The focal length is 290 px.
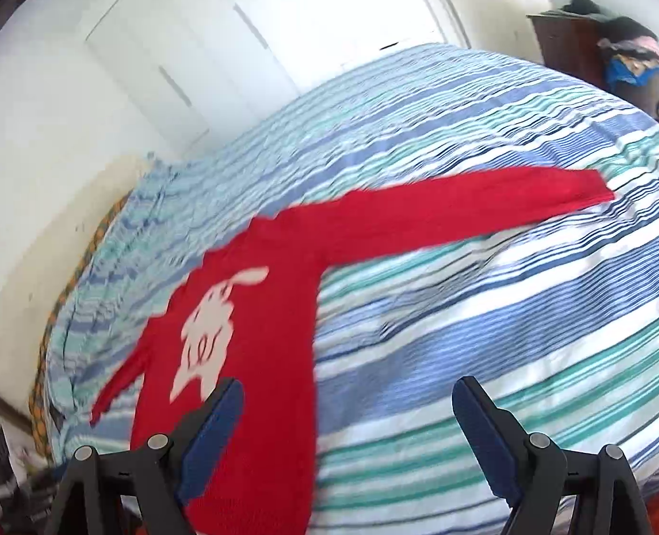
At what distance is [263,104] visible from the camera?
6.675 ft

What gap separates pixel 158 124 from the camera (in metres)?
2.052

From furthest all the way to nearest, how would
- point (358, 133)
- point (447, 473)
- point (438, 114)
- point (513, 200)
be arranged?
point (358, 133) > point (438, 114) > point (513, 200) > point (447, 473)

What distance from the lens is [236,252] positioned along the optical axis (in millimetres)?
486

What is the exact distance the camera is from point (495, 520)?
9.7 cm

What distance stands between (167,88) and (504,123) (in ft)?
8.339

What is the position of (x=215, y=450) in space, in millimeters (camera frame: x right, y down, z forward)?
(-37, 55, 74)

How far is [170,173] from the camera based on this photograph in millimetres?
1357

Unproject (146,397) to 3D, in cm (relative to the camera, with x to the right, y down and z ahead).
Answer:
(-28.4, 18.7, 35.5)

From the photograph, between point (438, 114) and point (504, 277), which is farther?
point (438, 114)

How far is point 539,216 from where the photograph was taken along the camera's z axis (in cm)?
21.9

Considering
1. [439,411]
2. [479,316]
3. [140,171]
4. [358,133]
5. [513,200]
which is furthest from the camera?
[140,171]

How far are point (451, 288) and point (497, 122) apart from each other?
1.021 feet

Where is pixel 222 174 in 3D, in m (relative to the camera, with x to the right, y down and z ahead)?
(-0.408, -0.362, 1.042)

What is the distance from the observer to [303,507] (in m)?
0.155

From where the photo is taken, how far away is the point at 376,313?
0.819ft

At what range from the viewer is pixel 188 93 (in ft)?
6.253

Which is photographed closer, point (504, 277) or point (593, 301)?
point (593, 301)

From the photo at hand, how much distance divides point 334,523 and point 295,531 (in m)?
0.031

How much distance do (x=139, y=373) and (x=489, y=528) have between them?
1.831 ft

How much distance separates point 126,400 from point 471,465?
549 millimetres

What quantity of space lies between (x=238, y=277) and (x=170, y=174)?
126.8 cm

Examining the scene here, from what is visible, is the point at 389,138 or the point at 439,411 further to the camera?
the point at 389,138
